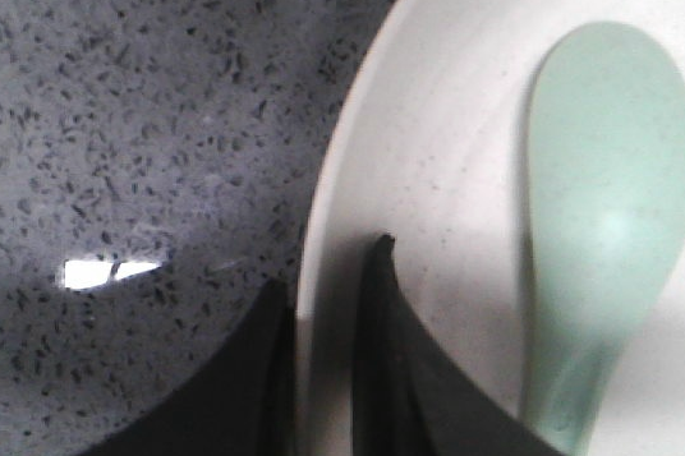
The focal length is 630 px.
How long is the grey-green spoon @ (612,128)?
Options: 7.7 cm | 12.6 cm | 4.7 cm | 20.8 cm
7.7 cm
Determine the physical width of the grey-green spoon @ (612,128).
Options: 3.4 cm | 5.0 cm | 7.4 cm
3.4 cm
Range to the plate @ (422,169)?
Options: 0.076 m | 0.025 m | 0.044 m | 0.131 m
0.131 m
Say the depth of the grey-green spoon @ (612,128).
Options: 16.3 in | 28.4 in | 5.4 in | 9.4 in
5.4 in
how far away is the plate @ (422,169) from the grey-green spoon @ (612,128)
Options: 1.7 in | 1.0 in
1.7 in
